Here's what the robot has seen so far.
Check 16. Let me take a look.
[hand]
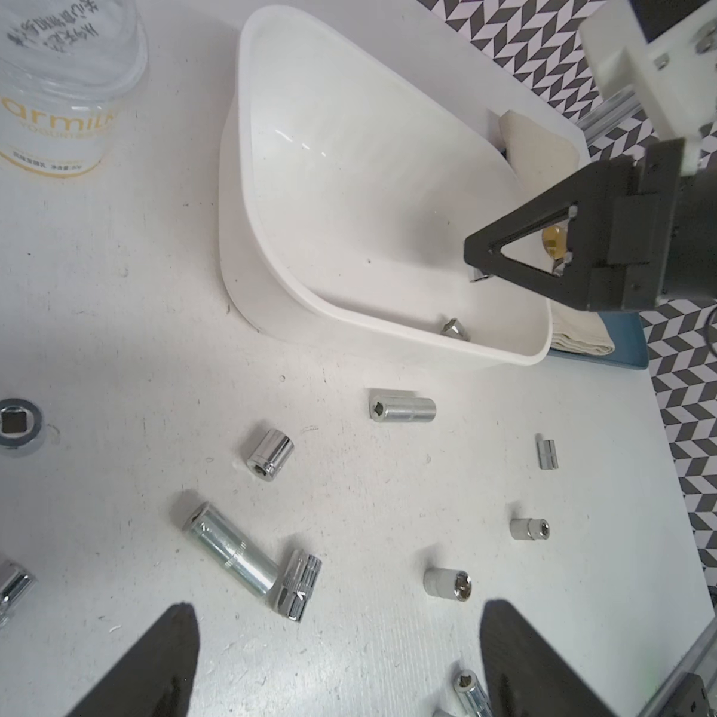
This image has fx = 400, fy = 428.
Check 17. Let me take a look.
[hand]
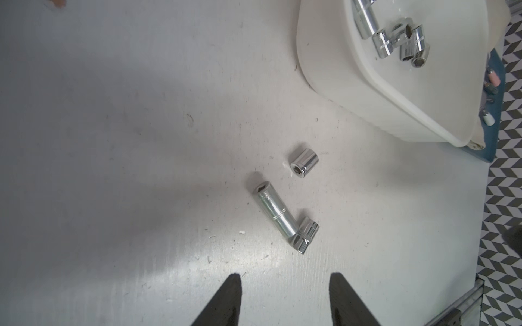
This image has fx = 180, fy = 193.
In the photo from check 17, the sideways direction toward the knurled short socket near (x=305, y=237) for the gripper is right.
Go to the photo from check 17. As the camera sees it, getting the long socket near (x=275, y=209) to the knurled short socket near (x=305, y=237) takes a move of 2.8 centimeters right, 2.7 centimeters down and 2.0 centimeters forward.
